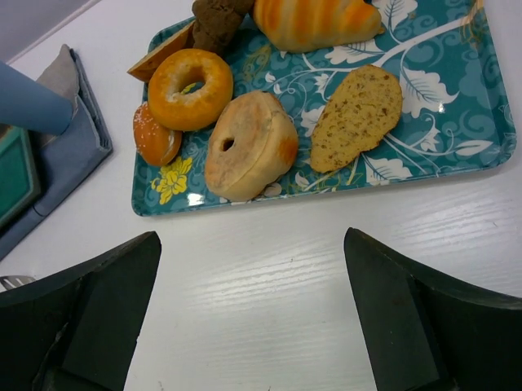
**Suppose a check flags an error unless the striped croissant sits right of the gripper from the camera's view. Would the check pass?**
Yes.

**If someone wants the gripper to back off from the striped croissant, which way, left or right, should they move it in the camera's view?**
Left.

